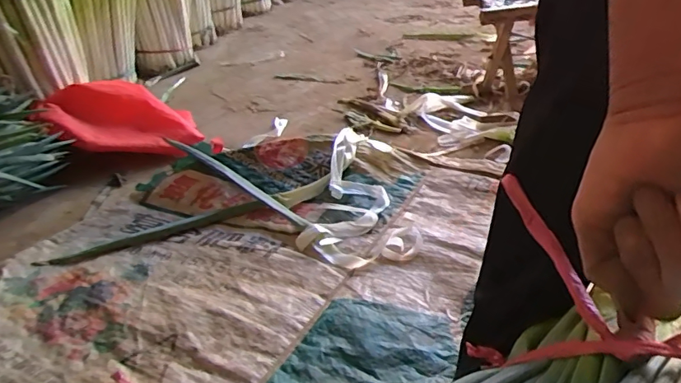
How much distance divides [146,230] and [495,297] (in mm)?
646

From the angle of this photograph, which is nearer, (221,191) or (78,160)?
(221,191)

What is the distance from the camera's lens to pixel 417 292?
67.2 cm

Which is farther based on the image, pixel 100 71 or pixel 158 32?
pixel 158 32

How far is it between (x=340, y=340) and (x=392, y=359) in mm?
69

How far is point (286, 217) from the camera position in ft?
2.846

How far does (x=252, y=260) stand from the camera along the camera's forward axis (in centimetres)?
76.0

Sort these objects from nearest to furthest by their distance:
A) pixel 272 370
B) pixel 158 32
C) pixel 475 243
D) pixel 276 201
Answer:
pixel 272 370 → pixel 475 243 → pixel 276 201 → pixel 158 32

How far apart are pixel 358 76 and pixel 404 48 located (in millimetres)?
286

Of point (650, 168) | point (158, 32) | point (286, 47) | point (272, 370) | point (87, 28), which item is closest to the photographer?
point (650, 168)

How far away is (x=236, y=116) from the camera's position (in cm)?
132.2

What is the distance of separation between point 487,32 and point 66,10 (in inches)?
51.84

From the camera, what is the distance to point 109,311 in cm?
69.5

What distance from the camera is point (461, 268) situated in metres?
0.697

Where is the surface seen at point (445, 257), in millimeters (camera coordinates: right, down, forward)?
(155, 97, 723)

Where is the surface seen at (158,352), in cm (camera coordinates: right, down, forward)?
(-22.9, 20.2, 62.4)

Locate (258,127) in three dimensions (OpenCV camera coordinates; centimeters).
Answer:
(-20.4, -15.9, 122.7)

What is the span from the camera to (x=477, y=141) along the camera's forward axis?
1.040 metres

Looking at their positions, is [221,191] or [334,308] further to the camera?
[221,191]

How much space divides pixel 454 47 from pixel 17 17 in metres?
1.226

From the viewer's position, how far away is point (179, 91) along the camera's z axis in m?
1.475

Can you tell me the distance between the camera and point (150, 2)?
1.557 metres

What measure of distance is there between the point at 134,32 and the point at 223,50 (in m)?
0.441
